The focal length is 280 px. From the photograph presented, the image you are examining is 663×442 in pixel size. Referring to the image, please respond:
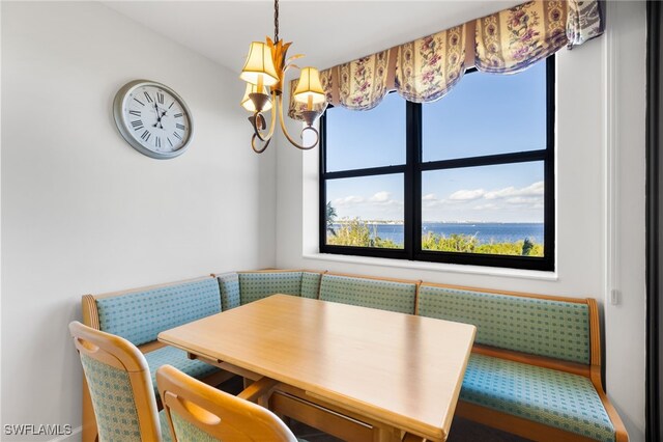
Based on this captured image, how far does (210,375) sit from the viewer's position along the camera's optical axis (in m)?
1.78

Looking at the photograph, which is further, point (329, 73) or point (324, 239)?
point (324, 239)

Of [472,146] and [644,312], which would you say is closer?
[644,312]

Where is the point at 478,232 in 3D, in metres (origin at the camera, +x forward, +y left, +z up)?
(2.30, -1.20, -0.10)

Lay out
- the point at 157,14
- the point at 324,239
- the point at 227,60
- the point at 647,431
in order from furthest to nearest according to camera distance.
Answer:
the point at 324,239
the point at 227,60
the point at 157,14
the point at 647,431

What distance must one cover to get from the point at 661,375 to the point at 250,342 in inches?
75.0

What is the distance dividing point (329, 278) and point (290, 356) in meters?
1.29

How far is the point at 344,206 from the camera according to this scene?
2.99 metres

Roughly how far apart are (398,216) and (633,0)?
1.87 meters

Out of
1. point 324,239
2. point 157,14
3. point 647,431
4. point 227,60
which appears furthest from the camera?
point 324,239

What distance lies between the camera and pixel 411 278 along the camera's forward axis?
227cm

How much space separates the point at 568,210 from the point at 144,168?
285 cm

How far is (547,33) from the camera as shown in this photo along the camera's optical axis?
5.55 feet

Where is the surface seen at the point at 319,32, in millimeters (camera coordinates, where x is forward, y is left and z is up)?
(2131, 91, 1430)

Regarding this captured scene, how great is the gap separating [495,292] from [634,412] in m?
0.81

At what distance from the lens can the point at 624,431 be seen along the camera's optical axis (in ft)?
3.82

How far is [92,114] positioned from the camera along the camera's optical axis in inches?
69.6

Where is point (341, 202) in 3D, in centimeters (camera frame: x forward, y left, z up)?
(301, -11, 19)

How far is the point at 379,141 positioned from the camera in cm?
276

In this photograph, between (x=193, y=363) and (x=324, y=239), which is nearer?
(x=193, y=363)

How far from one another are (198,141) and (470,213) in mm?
2344

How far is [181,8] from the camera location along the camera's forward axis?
73.5 inches

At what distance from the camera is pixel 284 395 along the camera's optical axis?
1307 mm
